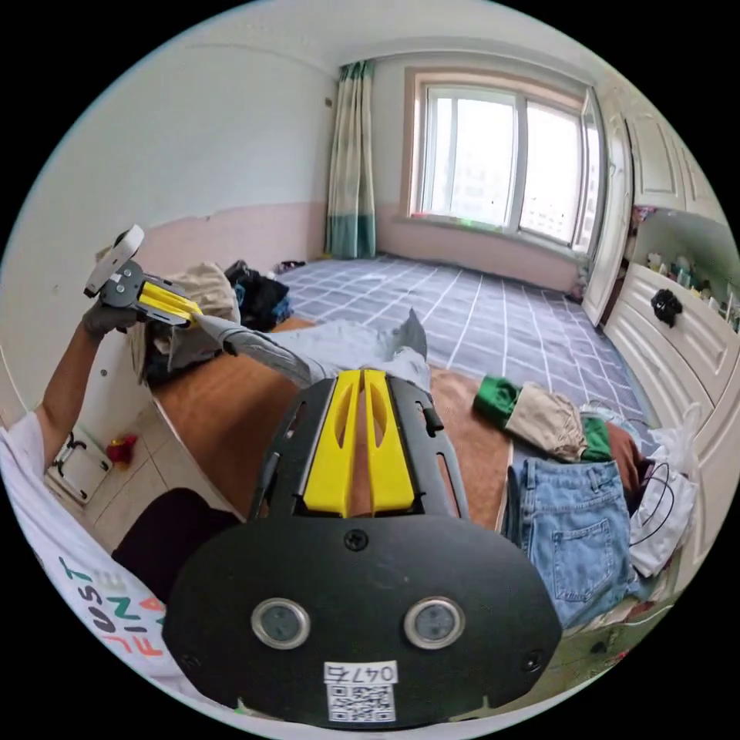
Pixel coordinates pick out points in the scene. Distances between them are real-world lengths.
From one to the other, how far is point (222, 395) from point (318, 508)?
2.379 ft

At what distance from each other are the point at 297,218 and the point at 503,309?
1982 millimetres

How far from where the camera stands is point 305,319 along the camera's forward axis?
100.2 centimetres

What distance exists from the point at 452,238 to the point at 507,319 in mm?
1248

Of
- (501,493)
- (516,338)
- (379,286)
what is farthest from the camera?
(379,286)

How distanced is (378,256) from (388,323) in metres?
1.556

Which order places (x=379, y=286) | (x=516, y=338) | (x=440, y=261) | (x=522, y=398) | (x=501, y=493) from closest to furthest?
1. (x=501, y=493)
2. (x=522, y=398)
3. (x=516, y=338)
4. (x=379, y=286)
5. (x=440, y=261)

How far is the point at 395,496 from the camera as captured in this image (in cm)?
6.2

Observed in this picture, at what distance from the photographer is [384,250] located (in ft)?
7.097

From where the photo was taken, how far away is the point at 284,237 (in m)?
1.702

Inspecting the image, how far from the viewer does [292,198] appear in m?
1.551

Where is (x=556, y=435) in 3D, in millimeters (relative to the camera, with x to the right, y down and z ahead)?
(530, 170, 477)

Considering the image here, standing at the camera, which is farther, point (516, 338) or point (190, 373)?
point (516, 338)

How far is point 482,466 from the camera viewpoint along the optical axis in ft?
1.560

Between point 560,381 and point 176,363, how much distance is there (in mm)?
1537

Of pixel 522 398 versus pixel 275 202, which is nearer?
pixel 522 398

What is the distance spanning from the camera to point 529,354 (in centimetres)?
84.6

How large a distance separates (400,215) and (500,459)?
2.332 metres

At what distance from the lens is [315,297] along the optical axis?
1241 mm

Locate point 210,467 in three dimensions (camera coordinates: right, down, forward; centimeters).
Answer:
(-41.5, 23.4, 43.7)

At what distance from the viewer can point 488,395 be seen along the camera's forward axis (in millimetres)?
585

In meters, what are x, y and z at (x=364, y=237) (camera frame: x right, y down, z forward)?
(-0.079, -1.432, 1.981)

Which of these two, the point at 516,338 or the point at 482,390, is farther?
the point at 516,338
